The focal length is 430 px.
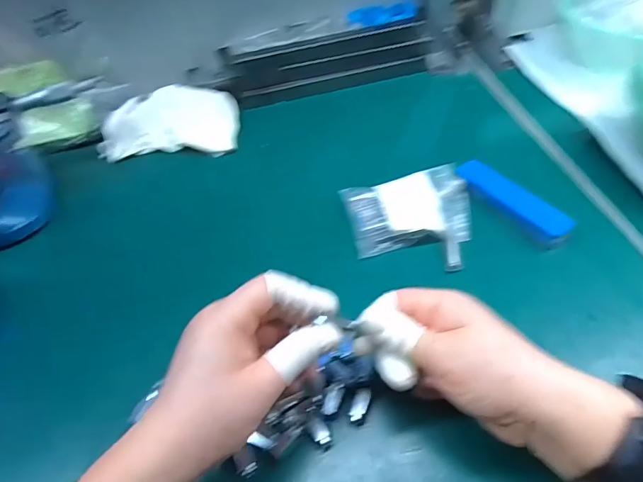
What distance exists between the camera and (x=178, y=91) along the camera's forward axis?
1.703 ft

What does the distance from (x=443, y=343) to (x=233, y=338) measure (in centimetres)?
11.3

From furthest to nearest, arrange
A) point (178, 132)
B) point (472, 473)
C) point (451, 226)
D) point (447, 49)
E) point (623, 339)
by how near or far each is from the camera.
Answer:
1. point (447, 49)
2. point (178, 132)
3. point (451, 226)
4. point (623, 339)
5. point (472, 473)

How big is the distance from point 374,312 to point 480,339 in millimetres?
62

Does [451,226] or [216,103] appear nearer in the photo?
[451,226]

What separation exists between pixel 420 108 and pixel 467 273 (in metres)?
0.254

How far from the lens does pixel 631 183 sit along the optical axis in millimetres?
402

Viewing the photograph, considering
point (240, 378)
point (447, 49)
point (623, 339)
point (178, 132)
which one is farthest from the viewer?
point (447, 49)

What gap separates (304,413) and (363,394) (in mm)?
42

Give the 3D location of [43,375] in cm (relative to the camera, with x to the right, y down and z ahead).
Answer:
(-27.3, 13.2, 42.0)

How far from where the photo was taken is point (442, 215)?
1.256ft

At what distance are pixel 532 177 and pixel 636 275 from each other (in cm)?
13.9

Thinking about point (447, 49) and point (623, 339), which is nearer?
point (623, 339)

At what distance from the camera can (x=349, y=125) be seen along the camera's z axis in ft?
1.732

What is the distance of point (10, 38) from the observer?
47.2 cm

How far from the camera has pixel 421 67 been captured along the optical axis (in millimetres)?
558

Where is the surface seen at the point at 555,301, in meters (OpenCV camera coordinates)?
(0.180, 0.047, 0.330)

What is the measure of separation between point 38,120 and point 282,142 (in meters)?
0.284

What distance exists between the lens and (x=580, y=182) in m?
0.414

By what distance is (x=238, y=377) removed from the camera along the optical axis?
0.713 ft

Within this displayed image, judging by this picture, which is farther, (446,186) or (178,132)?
(178,132)

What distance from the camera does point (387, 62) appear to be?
54.9 cm

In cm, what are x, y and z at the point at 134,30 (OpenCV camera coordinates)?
(-24.1, -27.0, 55.0)
